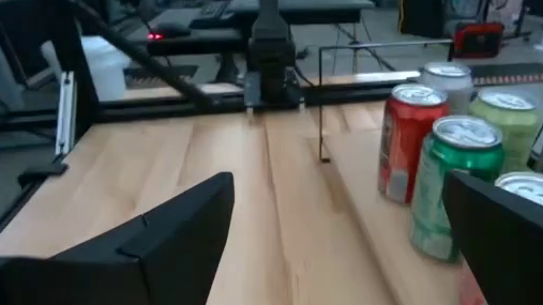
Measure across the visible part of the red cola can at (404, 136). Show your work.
Physical size ≈ 12.8 cm
Edge pixels: (381, 193), (426, 86)
Apparent size = sqrt((426 - 381)^2 + (193 - 86)^2) = 116 px
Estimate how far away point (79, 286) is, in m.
0.046
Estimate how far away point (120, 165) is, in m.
0.541
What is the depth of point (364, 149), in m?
0.491
